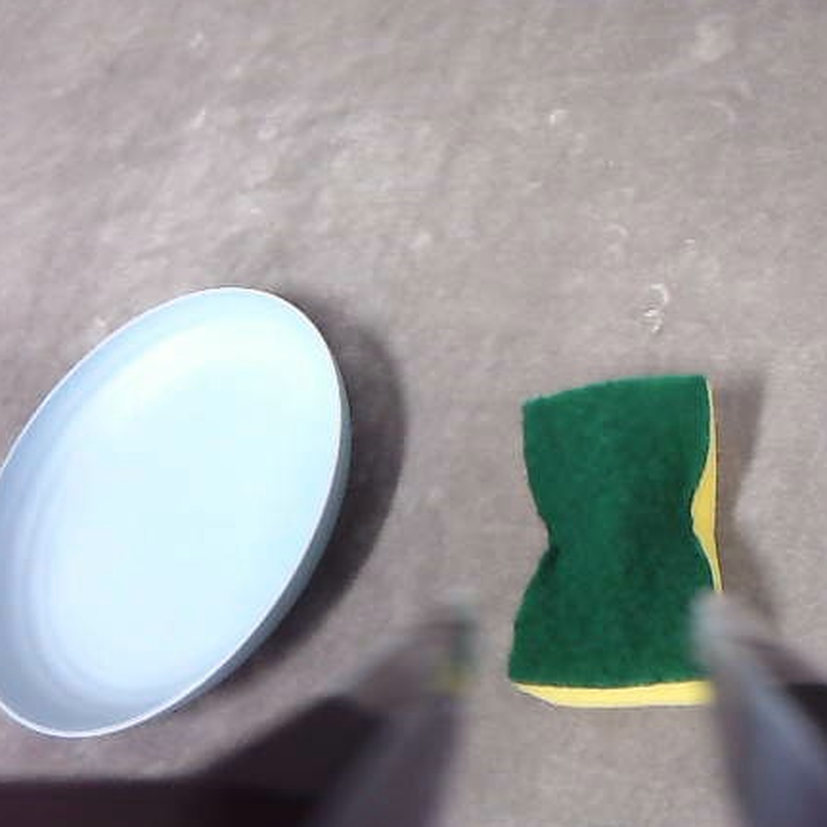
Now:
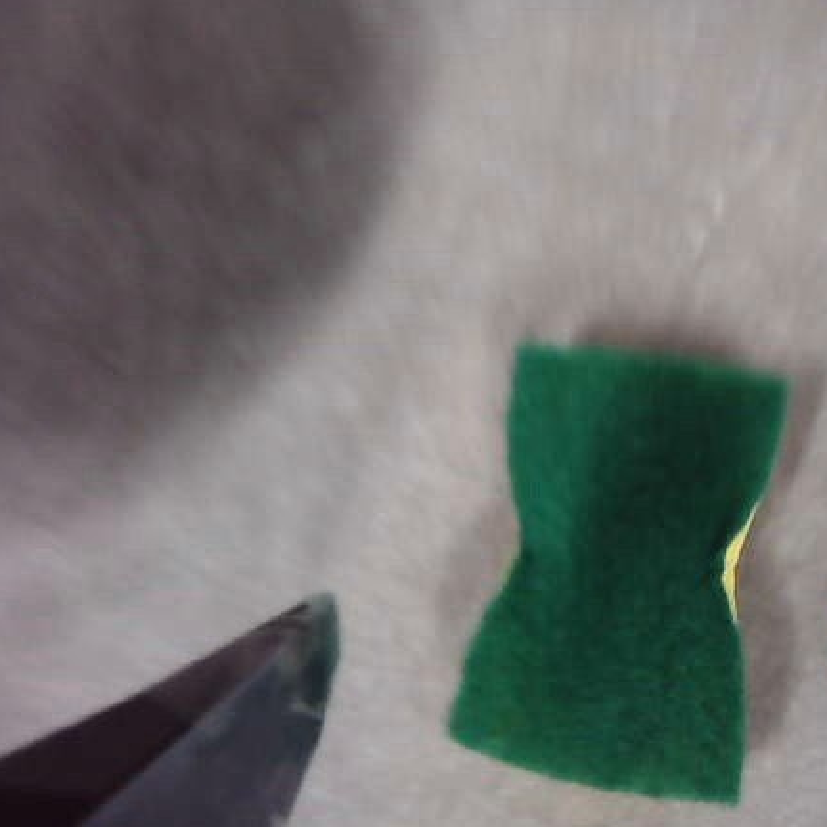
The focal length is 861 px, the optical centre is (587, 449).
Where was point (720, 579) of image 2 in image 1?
[689, 525]
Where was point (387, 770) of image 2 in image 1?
[485, 749]
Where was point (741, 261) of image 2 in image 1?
[687, 325]
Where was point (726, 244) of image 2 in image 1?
[675, 317]
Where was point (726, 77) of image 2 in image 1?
[658, 216]
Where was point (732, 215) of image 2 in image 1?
[676, 298]
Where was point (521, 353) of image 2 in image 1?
[527, 410]
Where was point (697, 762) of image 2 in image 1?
[681, 648]
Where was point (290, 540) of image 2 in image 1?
[402, 597]
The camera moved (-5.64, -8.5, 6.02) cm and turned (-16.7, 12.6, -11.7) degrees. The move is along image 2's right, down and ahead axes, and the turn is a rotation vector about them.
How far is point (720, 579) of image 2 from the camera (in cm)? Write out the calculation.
In image 1: (689, 525)
Lens distortion: small
With the camera's turn undone = (689, 525) rotated by (16.7, -12.6, 11.7) degrees = (507, 272)
Parallax in y = 272 - 579 = -307 px
Pixels from centre = 272 - 449 = -177 px
Depth = (focal length * move down - pixels from centre * move ahead) / parallax = (861 * (-8.5) - (-177) * 6.02) / (-307) = (-7318.5 - (-1065.54)) / (-307) = -6252.96 / (-307) = 20.4 cm
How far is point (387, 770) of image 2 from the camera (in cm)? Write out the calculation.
In image 1: (485, 749)
Lens distortion: small
With the camera's turn undone = (485, 749) rotated by (16.7, -12.6, 11.7) degrees = (261, 451)
Parallax in y = 451 - 770 = -319 px
Pixels from centre = 451 - 449 = 2 px
Depth = (focal length * move down - pixels from centre * move ahead) / parallax = (861 * (-8.5) - 2 * 6.02) / (-319) = (-7318.5 - 12.04) / (-319) = -7330.54 / (-319) = 23.0 cm
